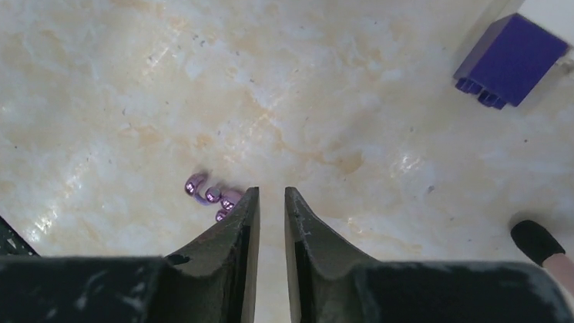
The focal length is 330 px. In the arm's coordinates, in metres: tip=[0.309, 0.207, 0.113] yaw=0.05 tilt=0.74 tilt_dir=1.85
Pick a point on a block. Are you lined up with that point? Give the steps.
Block: at (515, 52)
Going straight down, the gripper lands at: (301, 155)
Gap right in the image ≈ 0.119 m
Gap up in the image ≈ 0.067 m
Image right, in the arm's axes = (cos(yaw), sin(yaw)) = (cos(0.05), sin(0.05)) = (0.999, 0.050)
Image up, in the arm's axes = (-sin(yaw), cos(yaw)) = (-0.050, 0.999)
Move = gap right * image right + gap up * image up = 0.119 * (0.999, 0.050) + 0.067 * (-0.050, 0.999) = (0.116, 0.073) m
New position = tip + move = (0.309, 0.207) + (0.116, 0.073) = (0.425, 0.280) m
Distance to move = sqrt(0.116^2 + 0.073^2) = 0.137 m
Lined up (within 0.02 m)? 0.137 >= 0.02, so no
